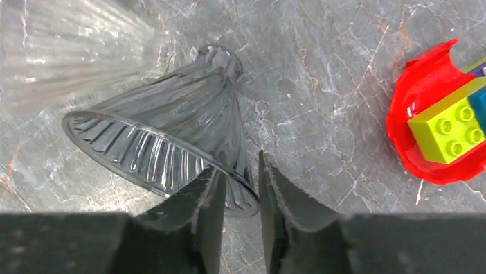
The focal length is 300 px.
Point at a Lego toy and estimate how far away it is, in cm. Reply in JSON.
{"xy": [445, 127], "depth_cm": 18.8}
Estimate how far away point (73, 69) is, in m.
0.198
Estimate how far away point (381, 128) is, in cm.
23.4
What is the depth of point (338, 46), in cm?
22.6
